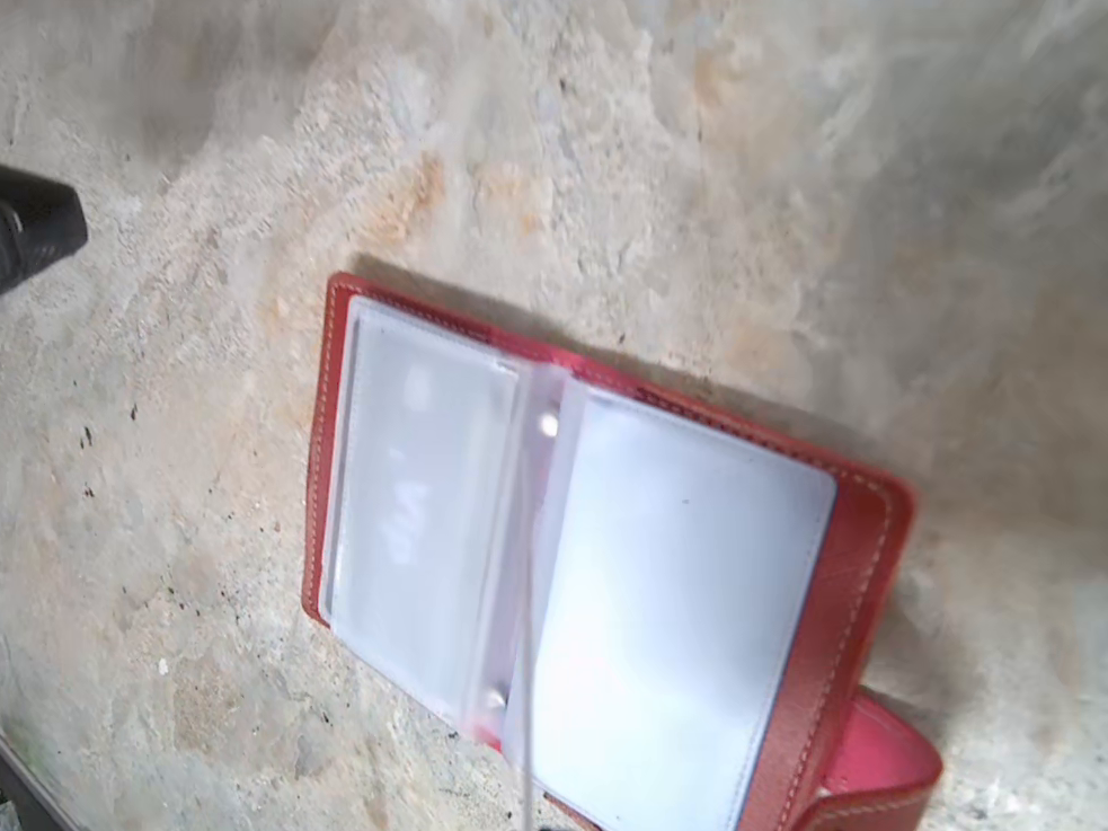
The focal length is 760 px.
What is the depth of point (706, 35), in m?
0.148
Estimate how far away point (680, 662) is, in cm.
15.9
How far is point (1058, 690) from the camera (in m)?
0.127
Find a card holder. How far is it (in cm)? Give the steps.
Pixel: (520, 487)
Endpoints: (535, 777), (685, 399)
Size in pixels = sqrt((685 - 535)^2 + (777 - 399)^2) = 407 px
Real size: about 9.2 cm
Depth = focal length * real size / size in pixels = 760 * 9.2 / 407 = 17.2 cm
